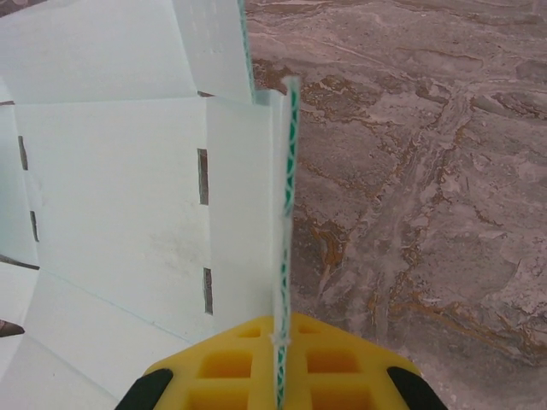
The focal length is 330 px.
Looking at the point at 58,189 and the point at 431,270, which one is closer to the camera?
the point at 58,189

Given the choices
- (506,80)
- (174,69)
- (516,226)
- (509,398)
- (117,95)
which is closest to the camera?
(174,69)

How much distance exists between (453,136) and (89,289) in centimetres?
25.9

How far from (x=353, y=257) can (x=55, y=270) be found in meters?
0.184

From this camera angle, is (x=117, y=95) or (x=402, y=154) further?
(x=402, y=154)

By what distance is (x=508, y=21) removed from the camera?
280 millimetres

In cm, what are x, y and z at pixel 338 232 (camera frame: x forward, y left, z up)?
(22.1, -4.2, -1.8)

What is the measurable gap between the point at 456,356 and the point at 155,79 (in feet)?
0.676

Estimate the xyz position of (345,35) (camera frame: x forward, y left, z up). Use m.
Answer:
(0.295, -0.063, 0.151)

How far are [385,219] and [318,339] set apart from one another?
161 millimetres

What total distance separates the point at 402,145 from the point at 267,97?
0.172 meters

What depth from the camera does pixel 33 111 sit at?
17.8 cm

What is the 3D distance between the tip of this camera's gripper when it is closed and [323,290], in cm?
11.9

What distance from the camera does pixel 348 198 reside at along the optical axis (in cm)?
23.0

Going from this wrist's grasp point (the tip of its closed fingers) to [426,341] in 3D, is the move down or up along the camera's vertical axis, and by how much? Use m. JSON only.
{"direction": "down", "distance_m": 0.042}

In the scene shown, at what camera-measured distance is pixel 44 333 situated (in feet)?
0.652

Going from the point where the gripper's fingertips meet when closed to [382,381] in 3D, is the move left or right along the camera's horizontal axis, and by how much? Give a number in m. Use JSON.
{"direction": "right", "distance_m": 0.018}

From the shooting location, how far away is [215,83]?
0.108m

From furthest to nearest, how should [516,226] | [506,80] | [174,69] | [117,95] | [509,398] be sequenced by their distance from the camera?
[506,80]
[516,226]
[509,398]
[117,95]
[174,69]

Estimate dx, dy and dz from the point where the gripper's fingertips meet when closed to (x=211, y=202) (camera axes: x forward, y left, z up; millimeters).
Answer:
(29, 24, 37)

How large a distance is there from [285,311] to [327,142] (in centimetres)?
19.3

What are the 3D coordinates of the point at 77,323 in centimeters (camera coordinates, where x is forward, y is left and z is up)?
(18.7, 11.1, -6.7)

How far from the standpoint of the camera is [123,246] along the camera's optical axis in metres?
0.160

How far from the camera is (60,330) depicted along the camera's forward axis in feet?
0.632

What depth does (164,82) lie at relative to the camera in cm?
12.6

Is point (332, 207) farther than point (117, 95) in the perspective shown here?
Yes

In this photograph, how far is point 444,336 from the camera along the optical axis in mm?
189
